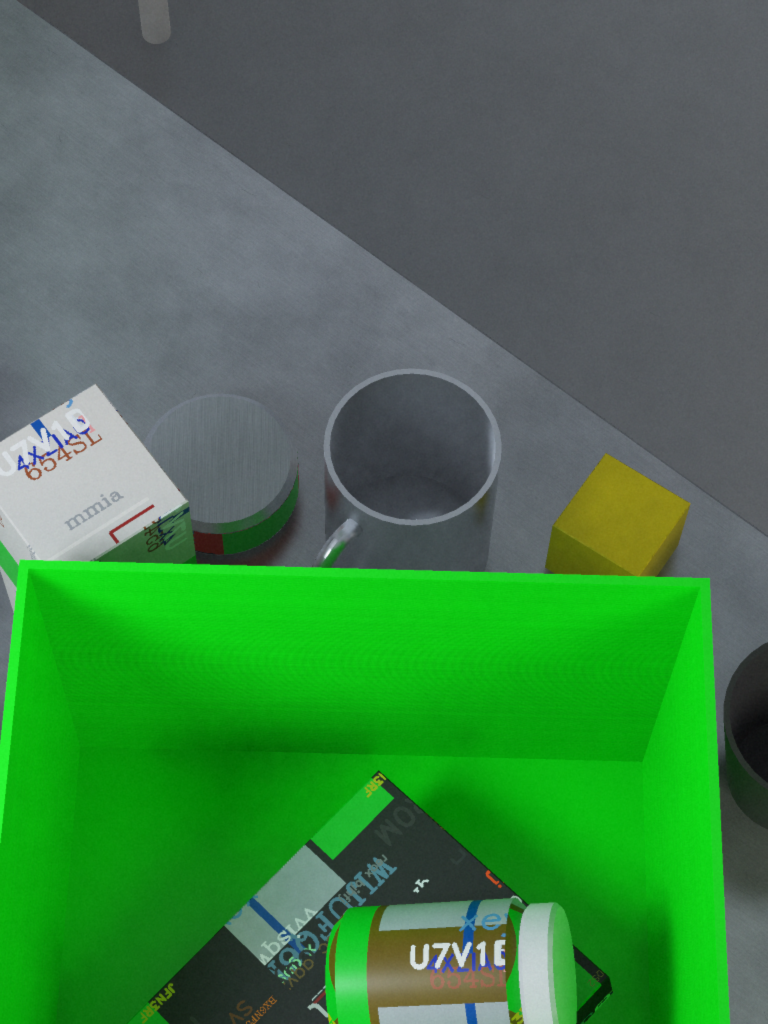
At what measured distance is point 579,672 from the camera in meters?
1.081

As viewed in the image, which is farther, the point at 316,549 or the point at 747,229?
the point at 747,229

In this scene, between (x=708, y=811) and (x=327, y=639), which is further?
(x=327, y=639)

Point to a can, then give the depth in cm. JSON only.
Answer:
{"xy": [229, 469], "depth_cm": 122.3}

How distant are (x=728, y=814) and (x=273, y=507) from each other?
28.7 cm

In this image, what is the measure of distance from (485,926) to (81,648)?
9.08 inches

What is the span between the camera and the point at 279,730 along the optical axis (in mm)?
1158

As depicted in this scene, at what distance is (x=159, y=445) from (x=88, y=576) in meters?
0.241

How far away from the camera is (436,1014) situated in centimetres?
98.9

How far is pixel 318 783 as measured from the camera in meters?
1.178

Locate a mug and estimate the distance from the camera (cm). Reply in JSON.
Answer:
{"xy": [410, 473], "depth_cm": 125.6}

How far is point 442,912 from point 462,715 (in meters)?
0.144

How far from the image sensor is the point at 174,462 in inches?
48.20

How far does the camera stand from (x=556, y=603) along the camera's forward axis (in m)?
1.011

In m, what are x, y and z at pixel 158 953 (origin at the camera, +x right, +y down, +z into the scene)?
(-0.112, 0.220, 1.137)

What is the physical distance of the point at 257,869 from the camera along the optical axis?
3.796 ft

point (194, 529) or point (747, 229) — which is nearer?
point (194, 529)

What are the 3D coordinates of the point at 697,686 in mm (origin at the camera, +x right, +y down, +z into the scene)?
(136, 76, 993)

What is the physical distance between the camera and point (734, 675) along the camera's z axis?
1.124 m
